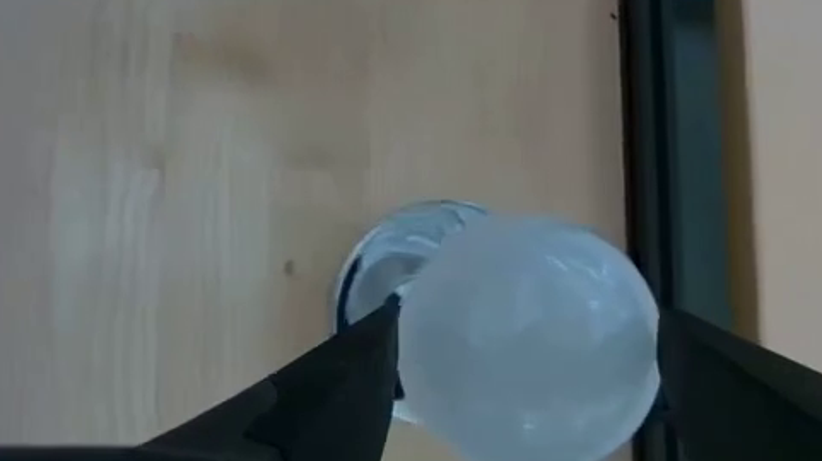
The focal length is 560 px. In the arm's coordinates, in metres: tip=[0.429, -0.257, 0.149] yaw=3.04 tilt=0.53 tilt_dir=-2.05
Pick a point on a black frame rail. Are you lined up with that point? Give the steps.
Black frame rail: pixel (667, 128)
Going straight down, the gripper lands at: (512, 323)
Gap right in the picture ≈ 0.110 m
Gap up in the picture ≈ 0.088 m
Picture right, in the arm's axes = (cos(yaw), sin(yaw)) = (cos(3.04), sin(3.04)) = (-0.995, 0.101)
Picture up, in the arm's axes = (-sin(yaw), cos(yaw)) = (-0.101, -0.995)
Move = gap right × picture right + gap up × picture up = 0.110 × (-0.995, 0.101) + 0.088 × (-0.101, -0.995) = (-0.118, -0.076) m
Target = tip + move = (0.429, -0.257) + (-0.118, -0.076) = (0.311, -0.333) m
Distance to move = √((-0.118)² + (-0.076)²) = 0.140 m
Lined up (within 0.02 m)? 0.140 ≥ 0.02, so no
